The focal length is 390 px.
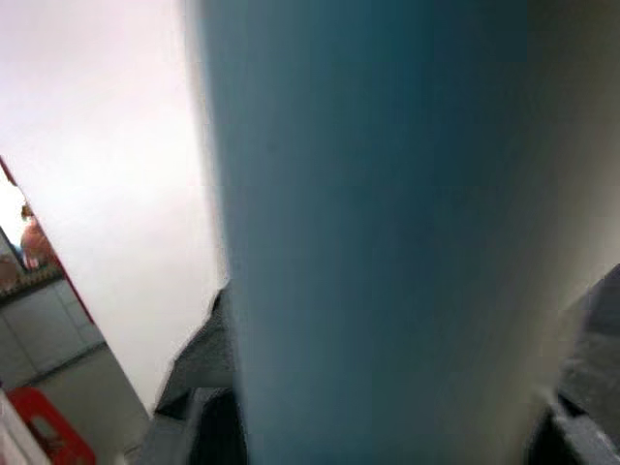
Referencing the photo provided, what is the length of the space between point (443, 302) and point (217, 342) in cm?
4.3

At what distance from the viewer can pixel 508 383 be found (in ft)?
0.187

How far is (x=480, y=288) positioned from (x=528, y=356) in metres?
0.018

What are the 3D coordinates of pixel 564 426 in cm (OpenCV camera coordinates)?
(4.0, 3.1, 6.2)

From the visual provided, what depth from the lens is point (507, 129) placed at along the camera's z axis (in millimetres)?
38

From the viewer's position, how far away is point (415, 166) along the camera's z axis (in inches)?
1.59

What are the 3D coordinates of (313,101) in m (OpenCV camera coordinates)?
(0.000, -0.013, 0.040)

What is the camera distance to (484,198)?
4.1 centimetres

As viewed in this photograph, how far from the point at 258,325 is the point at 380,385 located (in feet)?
0.062

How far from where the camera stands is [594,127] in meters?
0.042

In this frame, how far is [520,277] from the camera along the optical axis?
0.047 m

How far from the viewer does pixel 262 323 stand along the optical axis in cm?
5.5

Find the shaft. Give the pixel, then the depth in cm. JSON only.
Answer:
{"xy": [378, 242], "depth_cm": 4.4}

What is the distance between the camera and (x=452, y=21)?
0.035 meters
